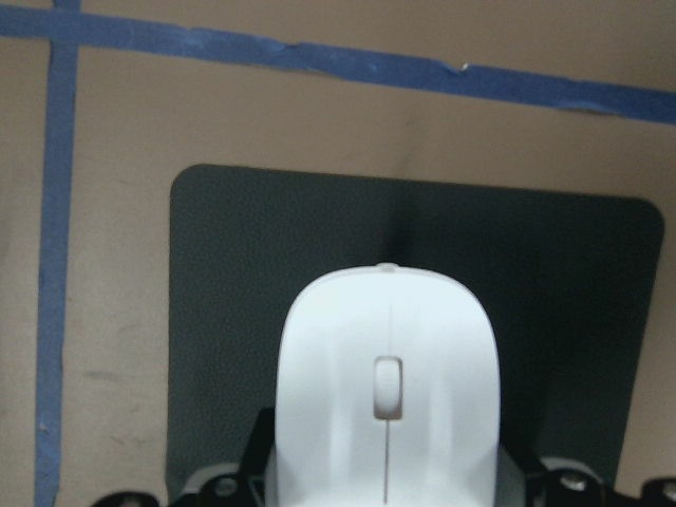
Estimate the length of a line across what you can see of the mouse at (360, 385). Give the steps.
Actual span ≈ 6.0 cm
Edge pixels: (277, 385), (499, 385)
Apparent span = 499 - 277 = 222 px
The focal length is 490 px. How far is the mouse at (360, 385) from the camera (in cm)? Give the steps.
Depth = focal length * actual span / apparent span = 490 * 6.0 / 222 = 13.2 cm
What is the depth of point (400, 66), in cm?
15.8
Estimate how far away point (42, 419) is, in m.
0.18
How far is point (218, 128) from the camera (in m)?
0.16
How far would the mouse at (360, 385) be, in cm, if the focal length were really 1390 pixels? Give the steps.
Depth = focal length * actual span / apparent span = 1390 * 6.0 / 222 = 37.6 cm
